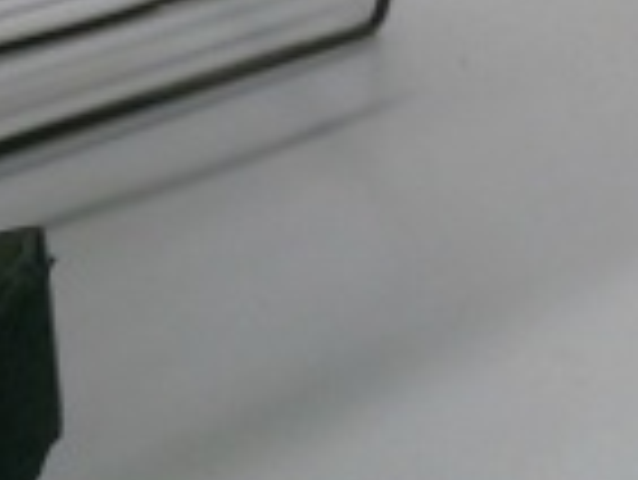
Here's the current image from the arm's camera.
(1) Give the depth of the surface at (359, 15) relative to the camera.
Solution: approx. 27.9 centimetres
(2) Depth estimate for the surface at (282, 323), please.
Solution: approx. 21.3 centimetres
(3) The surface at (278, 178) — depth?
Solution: approx. 23.8 centimetres
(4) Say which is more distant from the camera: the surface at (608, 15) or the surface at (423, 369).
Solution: the surface at (608, 15)
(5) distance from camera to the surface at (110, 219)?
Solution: approx. 22.5 centimetres
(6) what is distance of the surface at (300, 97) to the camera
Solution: approx. 25.6 centimetres
